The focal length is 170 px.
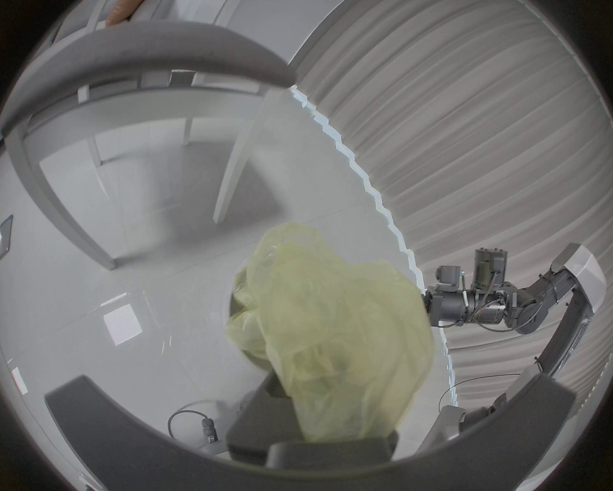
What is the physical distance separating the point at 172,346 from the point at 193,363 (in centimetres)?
6.7

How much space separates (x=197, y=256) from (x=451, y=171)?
1458mm

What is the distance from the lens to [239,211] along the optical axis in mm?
539

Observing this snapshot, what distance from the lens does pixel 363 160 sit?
124.6 cm

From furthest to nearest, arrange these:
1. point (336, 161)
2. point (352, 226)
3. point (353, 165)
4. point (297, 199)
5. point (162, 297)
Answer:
1. point (353, 165)
2. point (336, 161)
3. point (352, 226)
4. point (297, 199)
5. point (162, 297)

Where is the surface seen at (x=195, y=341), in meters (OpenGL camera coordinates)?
(-0.277, -0.237, -0.330)

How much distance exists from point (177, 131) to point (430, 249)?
5.540 ft

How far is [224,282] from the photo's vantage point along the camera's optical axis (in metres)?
0.43

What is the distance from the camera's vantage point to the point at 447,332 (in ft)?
3.94

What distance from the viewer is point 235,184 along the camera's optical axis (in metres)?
0.35

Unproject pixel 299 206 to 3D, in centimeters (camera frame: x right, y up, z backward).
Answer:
(-3.2, 16.7, -71.5)

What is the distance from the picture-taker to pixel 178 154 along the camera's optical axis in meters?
0.47

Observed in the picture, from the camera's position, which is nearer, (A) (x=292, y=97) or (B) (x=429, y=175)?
(B) (x=429, y=175)

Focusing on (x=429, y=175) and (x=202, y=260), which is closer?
(x=202, y=260)

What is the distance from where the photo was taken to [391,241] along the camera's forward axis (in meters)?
1.16

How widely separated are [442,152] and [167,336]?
1.64 meters

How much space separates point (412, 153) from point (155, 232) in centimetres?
148.5

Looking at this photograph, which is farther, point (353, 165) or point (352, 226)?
point (353, 165)

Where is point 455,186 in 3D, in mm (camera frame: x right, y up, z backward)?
(1013, 404, -858)

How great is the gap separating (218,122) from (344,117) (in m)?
1.07

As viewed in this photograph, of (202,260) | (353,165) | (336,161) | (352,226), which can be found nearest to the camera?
(202,260)

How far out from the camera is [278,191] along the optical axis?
2.232 ft

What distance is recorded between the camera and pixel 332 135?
1336 mm
